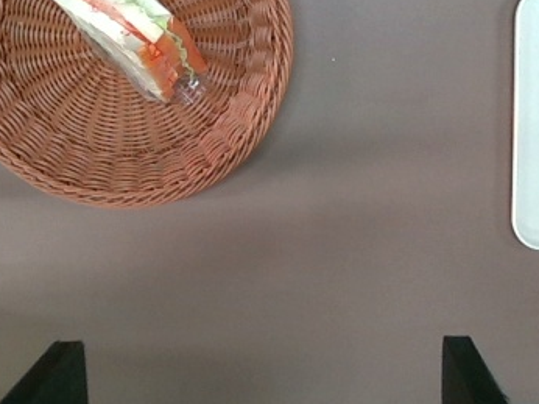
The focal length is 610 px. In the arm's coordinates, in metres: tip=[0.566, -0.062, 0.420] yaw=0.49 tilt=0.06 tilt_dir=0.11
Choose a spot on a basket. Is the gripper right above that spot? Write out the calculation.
Basket: pixel (56, 113)
Going straight down, the gripper lands at: (264, 108)
Offset right in the image ≈ -0.190 m
Offset up in the image ≈ -0.008 m
Image right, in the arm's axes = (cos(yaw), sin(yaw)) = (cos(0.49), sin(0.49)) = (0.882, 0.471)
Image up, in the arm's axes = (-sin(yaw), cos(yaw)) = (-0.471, 0.882)
Move = offset right × image right + offset up × image up = -0.190 × (0.882, 0.471) + (-0.008) × (-0.471, 0.882) = (-0.164, -0.097) m
New position = tip + move = (0.566, -0.062) + (-0.164, -0.097) = (0.402, -0.159) m
Length of the move = √((-0.164)² + (-0.097)²) = 0.191 m
Lined up (within 0.02 m)? 0.191 ≥ 0.02, so no
